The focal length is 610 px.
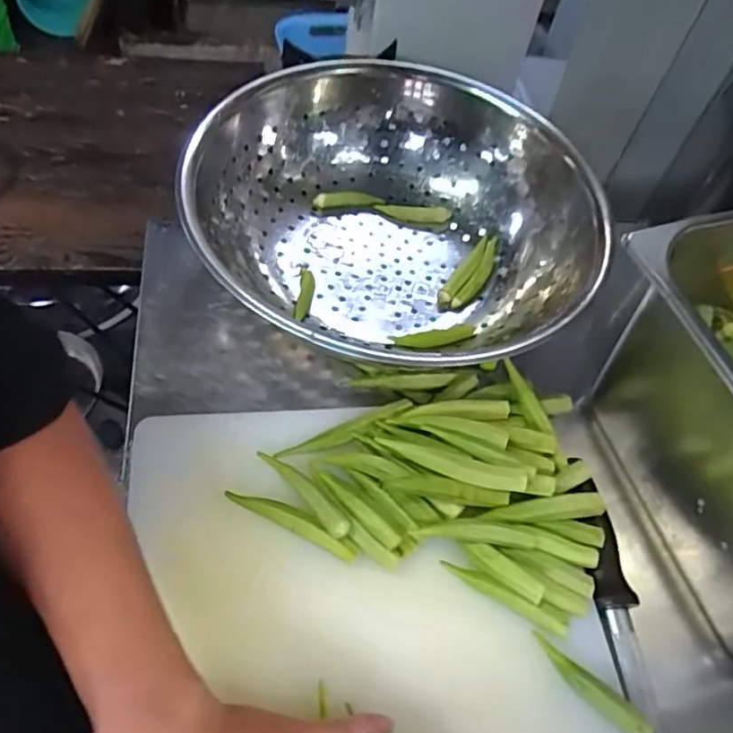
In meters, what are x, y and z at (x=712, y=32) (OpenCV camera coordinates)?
(0.435, -0.420, 0.775)

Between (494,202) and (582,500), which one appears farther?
(494,202)

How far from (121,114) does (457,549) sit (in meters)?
0.855

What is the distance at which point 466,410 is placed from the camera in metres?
0.507

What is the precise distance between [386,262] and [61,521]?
453 millimetres

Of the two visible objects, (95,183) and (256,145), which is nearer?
(256,145)

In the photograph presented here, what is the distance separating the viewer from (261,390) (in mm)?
563

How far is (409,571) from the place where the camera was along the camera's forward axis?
1.482ft

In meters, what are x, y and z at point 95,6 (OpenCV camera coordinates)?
(-1.069, -1.418, 2.367)

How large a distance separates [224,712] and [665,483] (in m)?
0.411

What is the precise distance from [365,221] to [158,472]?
381mm

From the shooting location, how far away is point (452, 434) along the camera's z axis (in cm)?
48.5

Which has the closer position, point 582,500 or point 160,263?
point 582,500

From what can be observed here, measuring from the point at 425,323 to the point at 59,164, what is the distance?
0.584 metres

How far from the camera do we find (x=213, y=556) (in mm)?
450

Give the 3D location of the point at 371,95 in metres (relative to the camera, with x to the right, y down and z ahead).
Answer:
(0.005, -0.303, 0.678)

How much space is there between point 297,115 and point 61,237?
13.87 inches

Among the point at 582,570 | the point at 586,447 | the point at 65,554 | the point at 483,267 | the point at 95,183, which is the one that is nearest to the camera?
the point at 65,554

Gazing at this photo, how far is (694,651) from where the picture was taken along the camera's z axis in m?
0.512

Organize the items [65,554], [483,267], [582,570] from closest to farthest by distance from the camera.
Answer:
[65,554] → [582,570] → [483,267]

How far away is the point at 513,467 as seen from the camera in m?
0.461

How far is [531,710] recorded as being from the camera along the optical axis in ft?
1.354

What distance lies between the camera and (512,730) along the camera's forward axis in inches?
15.97
